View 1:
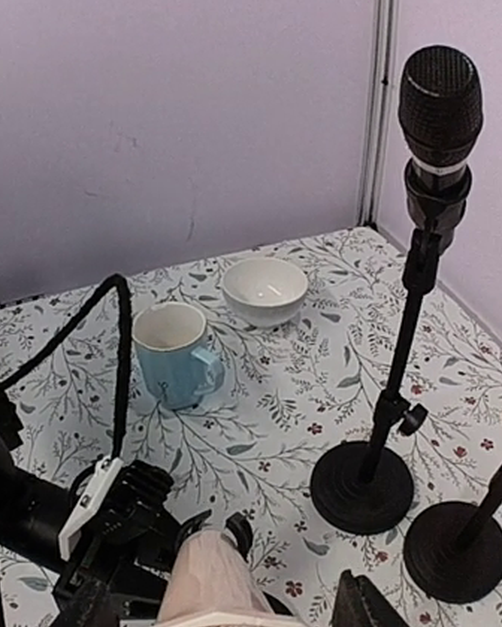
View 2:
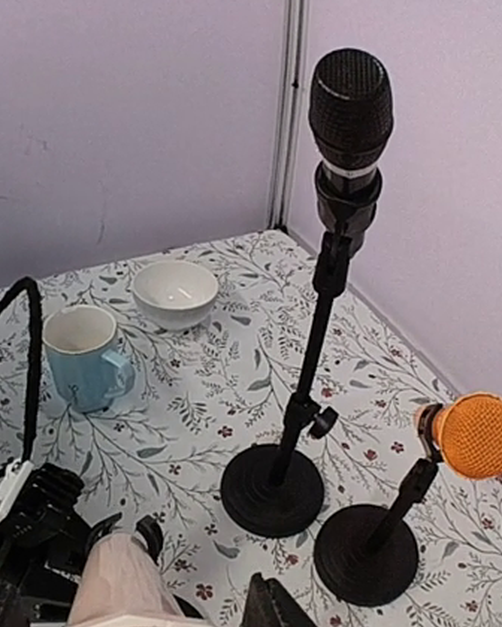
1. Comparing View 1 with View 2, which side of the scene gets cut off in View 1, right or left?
Right
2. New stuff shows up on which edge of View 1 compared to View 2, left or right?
Left
